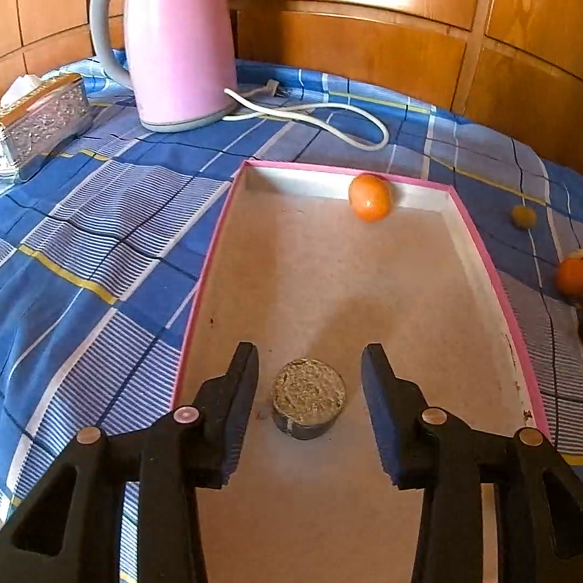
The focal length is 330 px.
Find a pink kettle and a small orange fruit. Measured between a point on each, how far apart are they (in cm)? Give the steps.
Pink kettle: pixel (178, 38), depth ≈ 30.5 cm
Small orange fruit: pixel (369, 196), depth ≈ 25.9 cm
Difference across the image ≈ 29.3 cm
Depth difference = 30.5 - 25.9 = 4.6 cm
Distance = sqrt(difference across the image^2 + depth difference^2) = sqrt(29.3^2 + 4.6^2) = 29.7 cm
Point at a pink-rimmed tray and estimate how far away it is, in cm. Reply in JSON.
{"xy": [479, 244], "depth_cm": 23.2}
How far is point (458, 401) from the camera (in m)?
0.171
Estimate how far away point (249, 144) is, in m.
0.356
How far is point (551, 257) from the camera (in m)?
0.281
